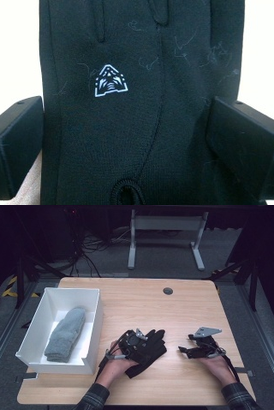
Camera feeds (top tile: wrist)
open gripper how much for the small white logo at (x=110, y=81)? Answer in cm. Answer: About 1.4 cm.
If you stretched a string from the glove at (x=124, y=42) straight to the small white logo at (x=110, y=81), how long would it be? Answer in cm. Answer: About 2.3 cm.
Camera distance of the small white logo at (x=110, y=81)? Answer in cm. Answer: About 10.1 cm.
